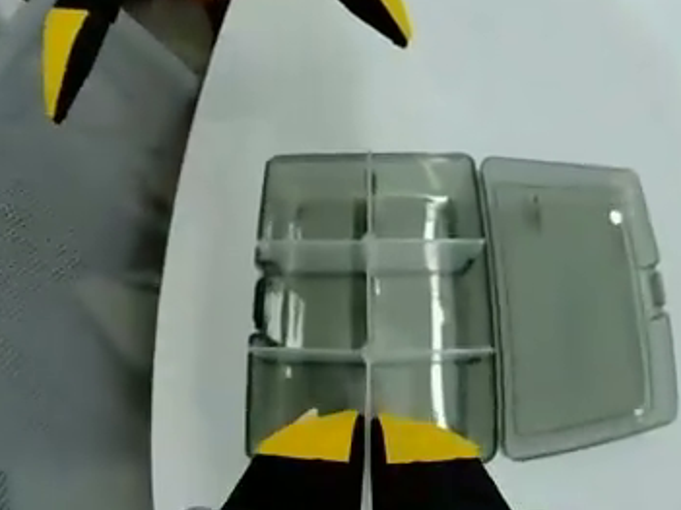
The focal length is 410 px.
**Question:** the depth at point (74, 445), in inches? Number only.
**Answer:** 7.3

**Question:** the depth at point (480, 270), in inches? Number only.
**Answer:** 8.0

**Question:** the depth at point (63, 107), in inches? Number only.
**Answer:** 5.0

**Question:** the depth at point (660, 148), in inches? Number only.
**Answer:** 9.8

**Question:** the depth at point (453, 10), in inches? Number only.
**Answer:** 12.3

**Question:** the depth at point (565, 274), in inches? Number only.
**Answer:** 8.0

